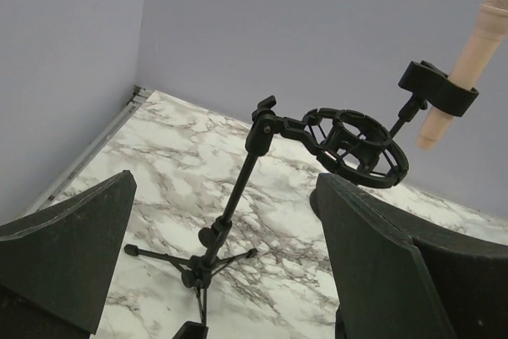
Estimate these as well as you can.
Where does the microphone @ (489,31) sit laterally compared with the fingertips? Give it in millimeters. 316 to the right
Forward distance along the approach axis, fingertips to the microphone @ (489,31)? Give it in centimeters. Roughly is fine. 28
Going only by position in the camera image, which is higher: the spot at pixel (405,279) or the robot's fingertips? the robot's fingertips
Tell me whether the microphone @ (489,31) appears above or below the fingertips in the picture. above
